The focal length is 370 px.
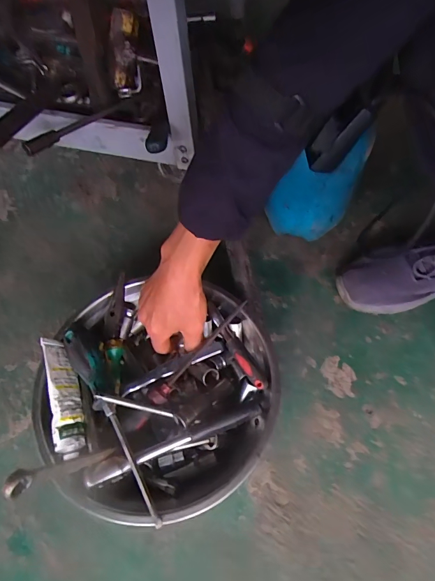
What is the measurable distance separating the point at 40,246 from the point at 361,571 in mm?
607

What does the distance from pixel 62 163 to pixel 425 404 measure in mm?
717

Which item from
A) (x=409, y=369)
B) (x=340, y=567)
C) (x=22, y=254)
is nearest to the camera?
(x=340, y=567)

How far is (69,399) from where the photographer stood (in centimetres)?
40.5

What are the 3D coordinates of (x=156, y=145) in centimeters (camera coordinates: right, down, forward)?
(-7.5, -17.9, 45.3)

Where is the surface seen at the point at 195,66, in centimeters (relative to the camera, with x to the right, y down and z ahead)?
(-3.2, -32.8, 54.0)

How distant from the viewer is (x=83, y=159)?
0.693 metres

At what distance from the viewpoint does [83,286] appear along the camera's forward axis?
57.0 centimetres

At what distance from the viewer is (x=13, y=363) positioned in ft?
1.676

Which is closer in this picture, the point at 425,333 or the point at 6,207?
the point at 425,333

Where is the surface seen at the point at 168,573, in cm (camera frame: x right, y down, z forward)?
(-5.3, 30.0, 39.1)

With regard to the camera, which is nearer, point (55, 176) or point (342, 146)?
point (342, 146)

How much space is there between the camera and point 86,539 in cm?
41.5

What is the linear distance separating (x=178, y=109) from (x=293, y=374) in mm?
385

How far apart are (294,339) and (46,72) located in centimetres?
60.1

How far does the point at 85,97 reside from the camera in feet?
1.987

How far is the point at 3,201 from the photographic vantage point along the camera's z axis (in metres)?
0.655

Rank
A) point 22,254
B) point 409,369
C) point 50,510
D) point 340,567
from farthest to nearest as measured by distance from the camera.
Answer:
1. point 22,254
2. point 409,369
3. point 50,510
4. point 340,567

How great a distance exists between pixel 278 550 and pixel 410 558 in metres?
0.139

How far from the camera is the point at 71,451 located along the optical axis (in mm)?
379

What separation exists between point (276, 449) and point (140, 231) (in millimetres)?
387

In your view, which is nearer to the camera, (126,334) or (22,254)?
(126,334)

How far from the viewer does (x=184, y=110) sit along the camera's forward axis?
0.499 m
